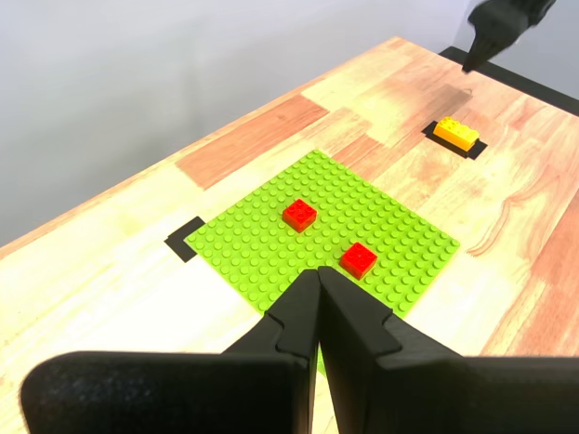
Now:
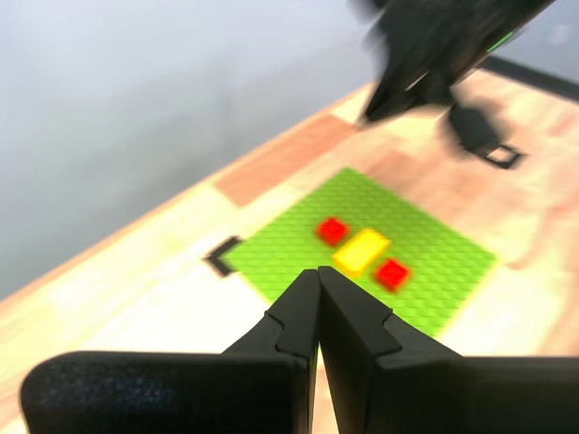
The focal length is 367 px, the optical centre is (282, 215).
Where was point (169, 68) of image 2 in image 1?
[131, 38]
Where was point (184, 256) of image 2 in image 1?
[142, 237]
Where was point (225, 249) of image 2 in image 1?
[187, 231]
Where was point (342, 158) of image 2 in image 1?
[311, 141]
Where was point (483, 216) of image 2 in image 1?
[447, 203]
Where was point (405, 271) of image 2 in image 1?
[371, 256]
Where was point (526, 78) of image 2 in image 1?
[489, 72]
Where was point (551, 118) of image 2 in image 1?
[515, 110]
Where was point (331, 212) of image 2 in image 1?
[297, 195]
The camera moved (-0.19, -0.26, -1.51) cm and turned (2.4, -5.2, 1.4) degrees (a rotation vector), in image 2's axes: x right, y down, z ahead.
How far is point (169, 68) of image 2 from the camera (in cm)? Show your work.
Same point in image 1: (131, 38)
Lens distortion: small
Corrected for the turn = (131, 38) rotated by (-2.4, 5.2, -1.4) degrees = (167, 65)
Shift in y = 65 - 68 = -3 px, too small to triangulate
Depth by eye ≈ 100.2 cm
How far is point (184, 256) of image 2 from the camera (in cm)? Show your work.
Same point in image 1: (142, 237)
Lens distortion: small
Corrected for the turn = (142, 237) rotated by (-2.4, 5.2, -1.4) degrees = (179, 255)
Shift in x = 179 - 184 = -5 px, too small to triangulate
Depth by eye ≈ 48.5 cm
